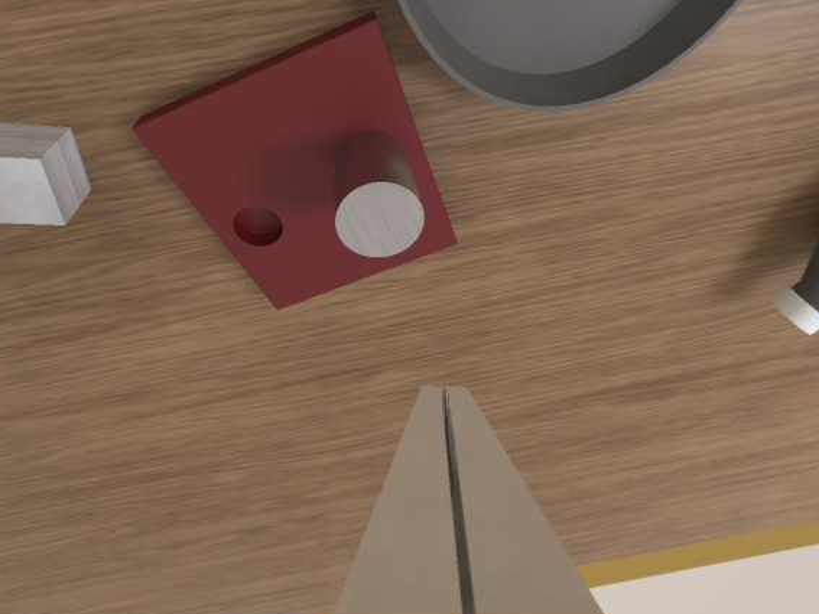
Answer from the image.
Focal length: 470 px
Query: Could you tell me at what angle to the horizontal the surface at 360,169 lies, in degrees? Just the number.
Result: 90
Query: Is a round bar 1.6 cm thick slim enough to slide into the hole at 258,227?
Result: yes
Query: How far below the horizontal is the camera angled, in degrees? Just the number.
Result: 46
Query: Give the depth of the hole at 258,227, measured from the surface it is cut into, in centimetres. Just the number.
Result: 1.0
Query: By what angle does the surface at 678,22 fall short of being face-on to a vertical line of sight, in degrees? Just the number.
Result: 66
